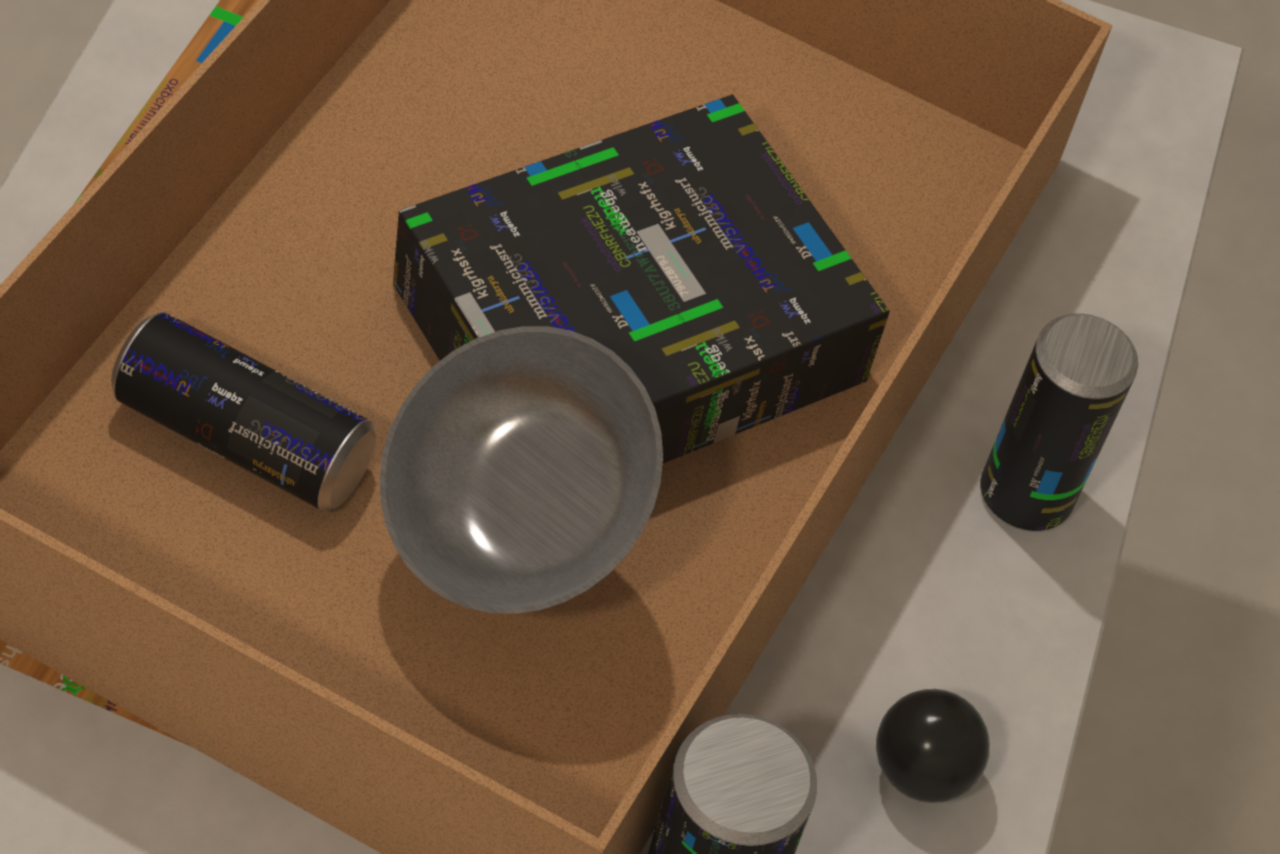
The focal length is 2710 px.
The depth at the bowl located at (521, 469) is one hundred thirty-seven centimetres.
The camera sees the can located at (243, 411) at a depth of one hundred thirty-eight centimetres.
The camera sees pixel (852, 274) at a depth of one hundred forty-six centimetres.
Pixel (13, 837) appears at a camera distance of one hundred twenty-nine centimetres.
The camera is separated from the ball located at (932, 745) by one hundred thirty-two centimetres.
